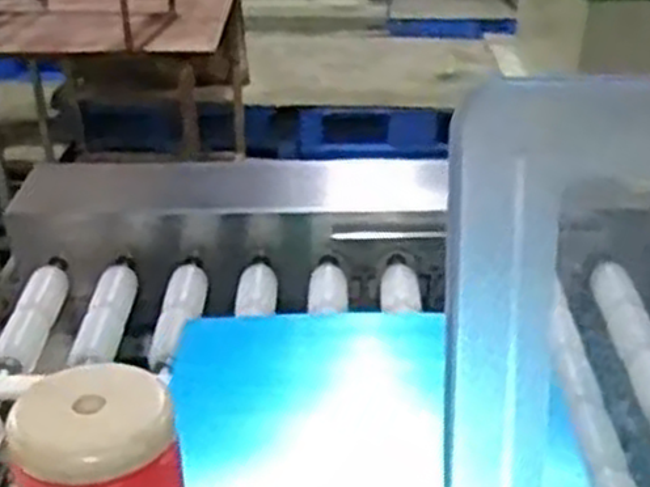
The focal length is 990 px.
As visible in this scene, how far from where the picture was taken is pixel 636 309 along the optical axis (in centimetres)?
106.5

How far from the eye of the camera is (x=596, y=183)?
1.196m

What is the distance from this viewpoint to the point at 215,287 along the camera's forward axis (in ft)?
3.836

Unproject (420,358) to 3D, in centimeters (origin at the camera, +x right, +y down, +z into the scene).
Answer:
(10.4, 12.5, 107.1)

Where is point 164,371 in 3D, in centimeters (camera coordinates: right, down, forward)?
(-16.6, 13.3, 102.3)

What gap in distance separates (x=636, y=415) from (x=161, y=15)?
2.198m

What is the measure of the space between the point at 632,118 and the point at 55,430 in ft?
3.352

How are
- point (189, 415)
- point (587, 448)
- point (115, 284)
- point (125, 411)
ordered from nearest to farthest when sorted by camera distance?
point (125, 411) → point (587, 448) → point (189, 415) → point (115, 284)

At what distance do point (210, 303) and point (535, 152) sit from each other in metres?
0.421

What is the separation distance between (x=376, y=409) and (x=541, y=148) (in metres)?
0.374

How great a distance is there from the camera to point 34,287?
116.2 centimetres

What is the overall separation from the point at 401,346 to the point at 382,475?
0.142m

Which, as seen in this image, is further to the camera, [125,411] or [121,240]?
[121,240]

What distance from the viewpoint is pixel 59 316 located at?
1.164m

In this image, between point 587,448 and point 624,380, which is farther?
point 624,380

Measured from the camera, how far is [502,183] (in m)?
1.172

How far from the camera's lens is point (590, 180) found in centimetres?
119.4

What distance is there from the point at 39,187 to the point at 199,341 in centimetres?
32.4

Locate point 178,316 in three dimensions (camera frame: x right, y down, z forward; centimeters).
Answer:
(-16.1, 8.1, 109.7)

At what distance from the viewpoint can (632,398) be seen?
992 millimetres

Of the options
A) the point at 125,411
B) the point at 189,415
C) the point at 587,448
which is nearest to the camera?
the point at 125,411

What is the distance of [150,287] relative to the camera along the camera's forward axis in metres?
1.225

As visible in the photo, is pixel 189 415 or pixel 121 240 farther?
pixel 121 240
